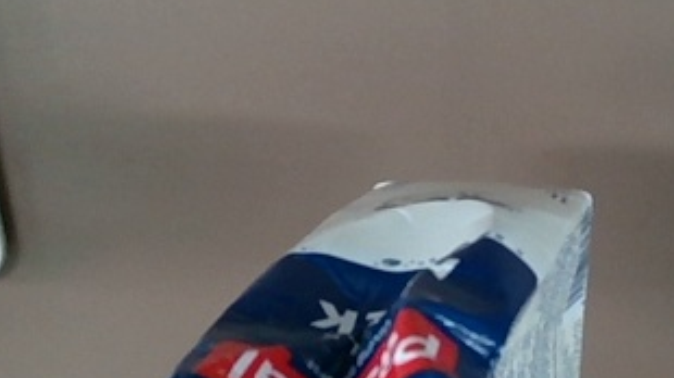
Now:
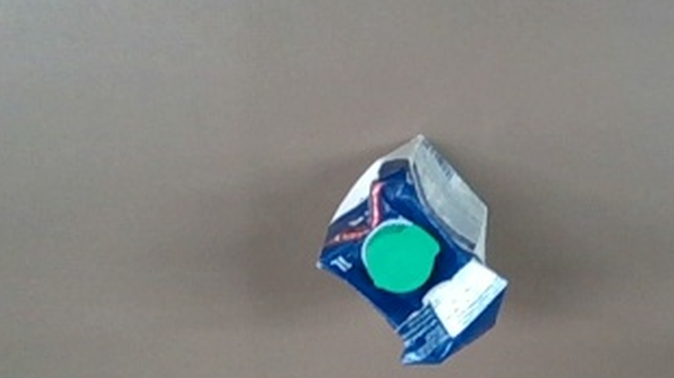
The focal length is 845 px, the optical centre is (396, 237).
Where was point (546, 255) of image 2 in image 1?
out of view
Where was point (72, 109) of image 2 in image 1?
out of view
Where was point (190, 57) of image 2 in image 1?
out of view
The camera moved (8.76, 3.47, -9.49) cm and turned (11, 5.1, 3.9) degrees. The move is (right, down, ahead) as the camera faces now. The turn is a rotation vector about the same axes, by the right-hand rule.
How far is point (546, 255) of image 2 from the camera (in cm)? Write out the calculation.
Same point in image 1: out of view, so can't triangulate
Depth by eye ≈ 58.1 cm
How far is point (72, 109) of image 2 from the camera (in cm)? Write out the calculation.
Same point in image 1: out of view, so can't triangulate
Depth by eye ≈ 57.3 cm
